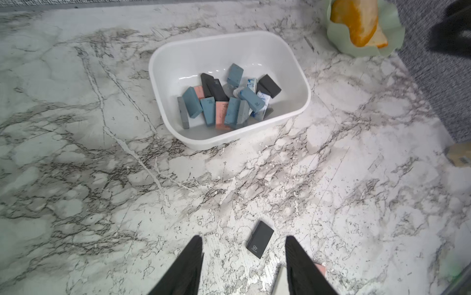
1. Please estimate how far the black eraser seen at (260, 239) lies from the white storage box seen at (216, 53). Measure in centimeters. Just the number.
30
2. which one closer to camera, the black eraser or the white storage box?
black eraser
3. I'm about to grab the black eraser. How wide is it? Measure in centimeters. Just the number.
3
